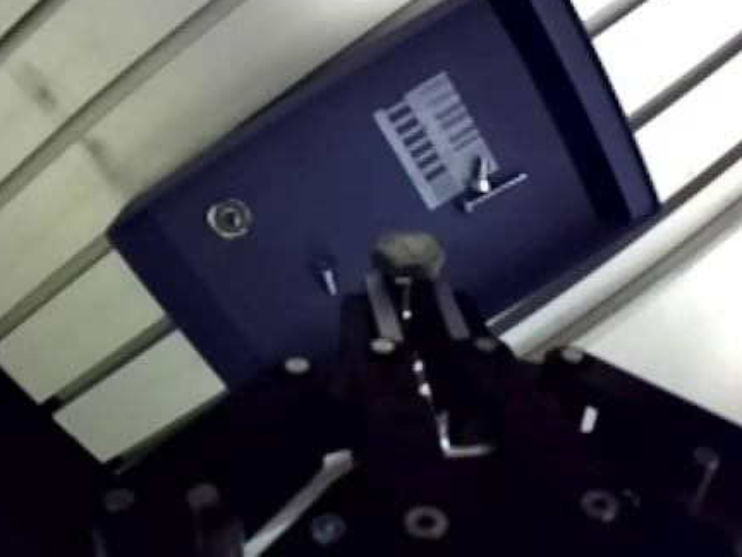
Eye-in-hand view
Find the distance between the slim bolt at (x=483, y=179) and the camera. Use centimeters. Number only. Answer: 27.4
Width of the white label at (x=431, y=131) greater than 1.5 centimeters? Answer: yes
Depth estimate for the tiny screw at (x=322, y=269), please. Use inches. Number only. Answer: 11.5
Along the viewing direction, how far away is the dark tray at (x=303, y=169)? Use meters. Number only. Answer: 0.279
